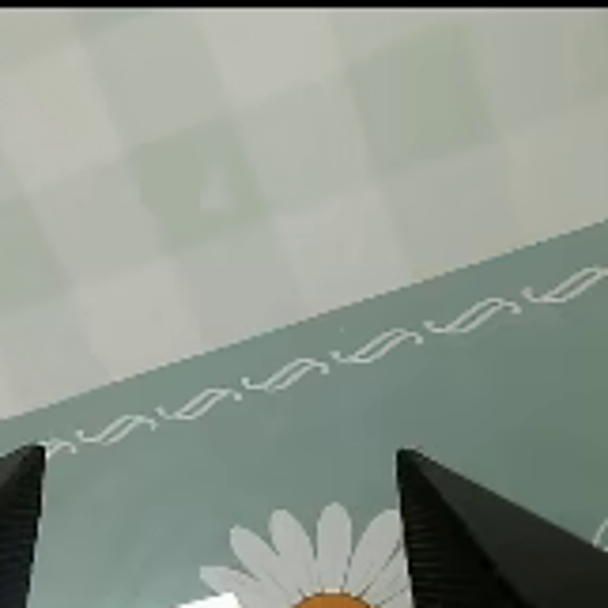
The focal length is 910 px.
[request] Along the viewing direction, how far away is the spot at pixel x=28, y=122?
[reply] I'd say 31.2 cm.
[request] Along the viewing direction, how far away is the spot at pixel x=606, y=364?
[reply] I'd say 33.3 cm.
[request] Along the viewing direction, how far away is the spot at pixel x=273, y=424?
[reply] I'd say 34.6 cm.
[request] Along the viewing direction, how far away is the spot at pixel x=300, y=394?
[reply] I'd say 34.1 cm.
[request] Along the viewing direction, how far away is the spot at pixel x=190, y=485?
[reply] I'd say 35.5 cm.
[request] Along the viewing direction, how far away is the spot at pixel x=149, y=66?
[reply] I'd say 30.4 cm.
